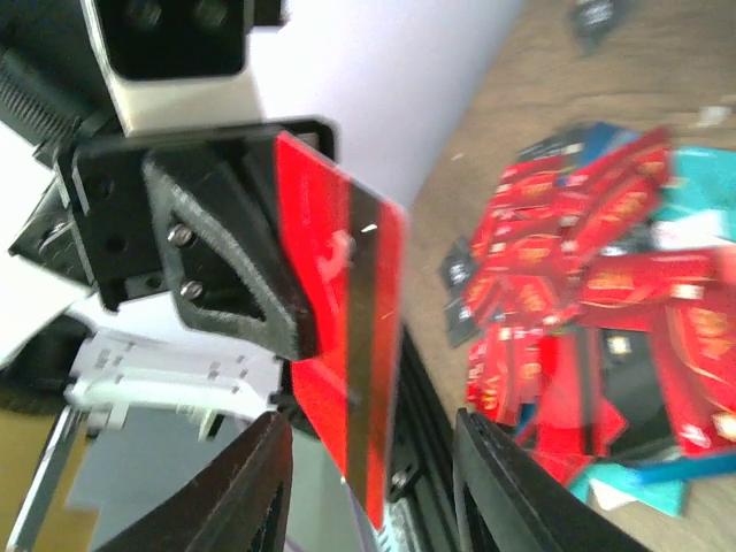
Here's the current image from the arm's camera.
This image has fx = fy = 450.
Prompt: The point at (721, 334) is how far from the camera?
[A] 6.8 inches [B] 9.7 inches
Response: B

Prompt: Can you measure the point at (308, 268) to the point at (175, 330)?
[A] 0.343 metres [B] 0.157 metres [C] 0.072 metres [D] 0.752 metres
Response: D

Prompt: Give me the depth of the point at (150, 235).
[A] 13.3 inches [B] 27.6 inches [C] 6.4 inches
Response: C

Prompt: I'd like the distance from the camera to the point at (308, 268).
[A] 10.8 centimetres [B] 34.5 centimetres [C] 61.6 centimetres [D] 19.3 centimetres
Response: A

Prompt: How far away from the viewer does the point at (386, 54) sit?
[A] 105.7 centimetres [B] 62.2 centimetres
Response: B

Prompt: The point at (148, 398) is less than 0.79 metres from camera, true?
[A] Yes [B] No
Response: A

